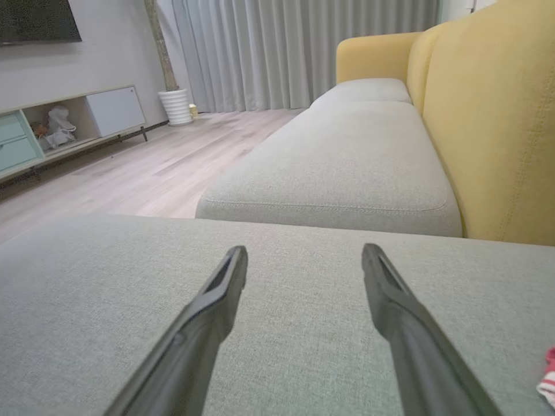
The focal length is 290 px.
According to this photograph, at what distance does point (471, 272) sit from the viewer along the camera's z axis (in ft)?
0.896

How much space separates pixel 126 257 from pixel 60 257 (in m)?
0.108

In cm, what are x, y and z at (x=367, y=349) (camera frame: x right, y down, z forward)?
(7.0, 11.0, 20.8)

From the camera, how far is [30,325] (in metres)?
0.291

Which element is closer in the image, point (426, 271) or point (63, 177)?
point (426, 271)

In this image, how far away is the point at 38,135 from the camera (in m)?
2.225

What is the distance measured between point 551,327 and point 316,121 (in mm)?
975

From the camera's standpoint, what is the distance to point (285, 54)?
3524 millimetres

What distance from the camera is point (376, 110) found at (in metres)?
1.150

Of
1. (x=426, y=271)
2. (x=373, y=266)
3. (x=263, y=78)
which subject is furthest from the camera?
(x=263, y=78)

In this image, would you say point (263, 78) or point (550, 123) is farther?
point (263, 78)

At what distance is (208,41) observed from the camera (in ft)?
12.298

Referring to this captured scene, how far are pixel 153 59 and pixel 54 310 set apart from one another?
12.244 ft

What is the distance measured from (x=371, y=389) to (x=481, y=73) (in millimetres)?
613

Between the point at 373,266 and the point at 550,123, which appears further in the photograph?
the point at 550,123

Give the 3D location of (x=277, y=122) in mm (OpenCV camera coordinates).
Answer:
(2, -875, 3024)

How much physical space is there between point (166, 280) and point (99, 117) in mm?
2581

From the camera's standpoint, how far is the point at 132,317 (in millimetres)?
278

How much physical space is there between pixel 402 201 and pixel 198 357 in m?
0.510

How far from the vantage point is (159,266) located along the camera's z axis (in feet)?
1.149

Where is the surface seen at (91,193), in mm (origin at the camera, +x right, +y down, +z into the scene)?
(-1097, -80, 1766)

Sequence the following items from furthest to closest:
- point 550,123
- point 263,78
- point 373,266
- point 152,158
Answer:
point 263,78, point 152,158, point 550,123, point 373,266

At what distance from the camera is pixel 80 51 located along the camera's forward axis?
2.628 meters
